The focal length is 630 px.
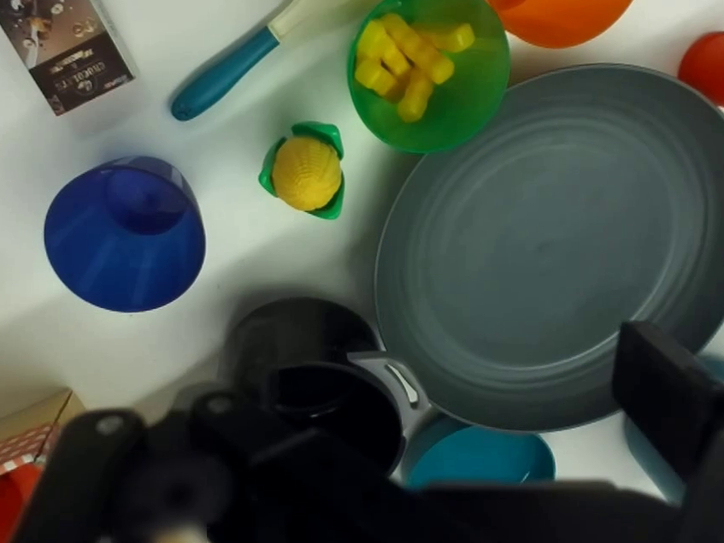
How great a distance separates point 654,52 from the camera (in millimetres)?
395

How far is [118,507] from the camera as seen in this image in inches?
3.54

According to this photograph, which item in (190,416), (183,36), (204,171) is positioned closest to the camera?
(190,416)

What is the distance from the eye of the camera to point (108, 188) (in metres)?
0.365

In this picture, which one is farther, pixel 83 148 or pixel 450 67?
pixel 83 148

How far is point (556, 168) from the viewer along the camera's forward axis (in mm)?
410

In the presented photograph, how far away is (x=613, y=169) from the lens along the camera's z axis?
1.360ft

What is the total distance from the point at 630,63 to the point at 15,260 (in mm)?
397

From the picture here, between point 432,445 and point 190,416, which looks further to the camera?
point 432,445

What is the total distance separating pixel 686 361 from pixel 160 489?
0.109 m

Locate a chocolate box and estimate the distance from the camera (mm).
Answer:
[60, 33], 313 mm

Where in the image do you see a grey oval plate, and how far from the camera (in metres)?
(542,243), 0.431 metres

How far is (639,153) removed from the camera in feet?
1.341

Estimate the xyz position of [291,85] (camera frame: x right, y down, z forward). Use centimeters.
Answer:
(-4.2, -10.9, 36.4)

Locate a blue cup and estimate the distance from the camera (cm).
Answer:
(125, 239), 37.3 cm

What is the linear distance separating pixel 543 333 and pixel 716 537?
390 mm

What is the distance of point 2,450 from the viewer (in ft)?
1.116

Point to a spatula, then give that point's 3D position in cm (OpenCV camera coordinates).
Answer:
(225, 72), at (-7.6, -11.1, 34.3)

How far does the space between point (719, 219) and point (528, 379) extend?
0.164 m

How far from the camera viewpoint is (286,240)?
40.2cm

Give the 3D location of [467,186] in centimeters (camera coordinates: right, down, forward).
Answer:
(6.6, -5.4, 40.2)

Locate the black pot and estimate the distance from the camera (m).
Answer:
(297, 338), 0.354 m
